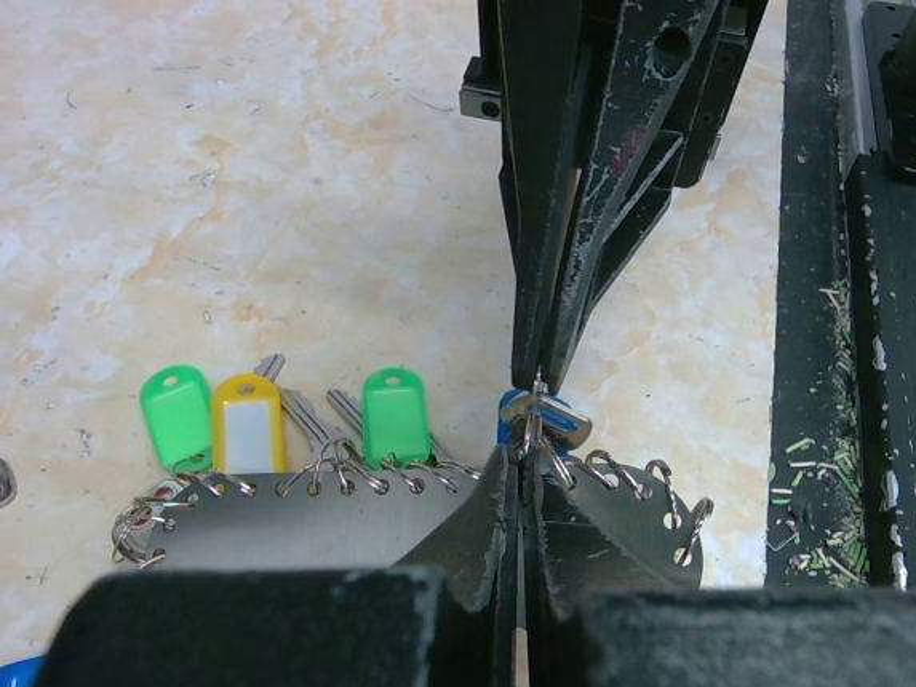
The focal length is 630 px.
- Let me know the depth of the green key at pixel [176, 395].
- The image puts the green key at pixel [176, 395] at a depth of 0.217 metres.
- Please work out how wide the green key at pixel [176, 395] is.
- The width of the green key at pixel [176, 395] is 0.021 metres.
